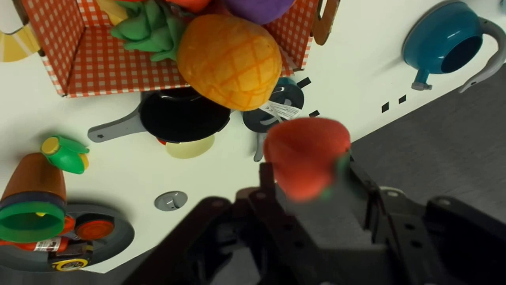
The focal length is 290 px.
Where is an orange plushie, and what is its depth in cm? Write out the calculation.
Position in the image: (229, 54)
Edges: (181, 41), (277, 80)
Size in pixels = sqrt((277 - 181)^2 + (80 - 41)^2) = 104 px
Real size: about 9.4 cm
Distance = focal length * real size / size in pixels = 290 * 9.4 / 104 = 26.2 cm
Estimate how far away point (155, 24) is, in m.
0.272
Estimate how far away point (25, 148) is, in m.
0.434
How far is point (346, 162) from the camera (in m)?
0.166
